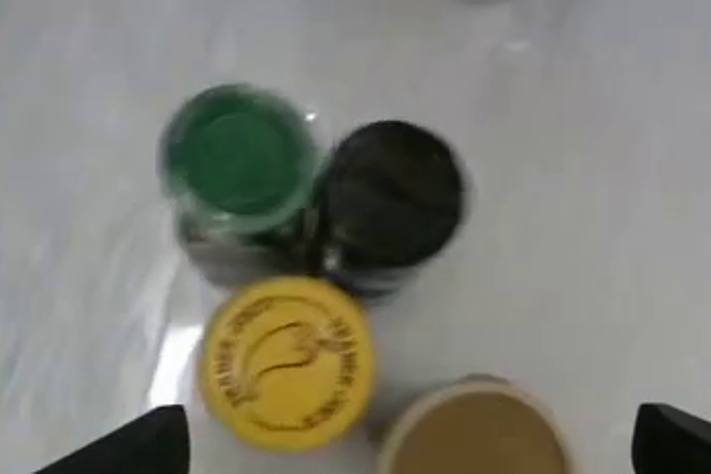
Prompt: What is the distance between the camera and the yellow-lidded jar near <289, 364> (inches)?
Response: 7.1 inches

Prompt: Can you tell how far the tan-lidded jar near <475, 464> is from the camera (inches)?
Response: 7.2 inches

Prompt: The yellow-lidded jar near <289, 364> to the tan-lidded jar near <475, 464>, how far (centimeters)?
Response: 5.8 centimeters

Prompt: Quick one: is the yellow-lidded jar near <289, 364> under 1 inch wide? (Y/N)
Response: N

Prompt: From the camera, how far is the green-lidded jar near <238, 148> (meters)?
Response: 0.186 meters

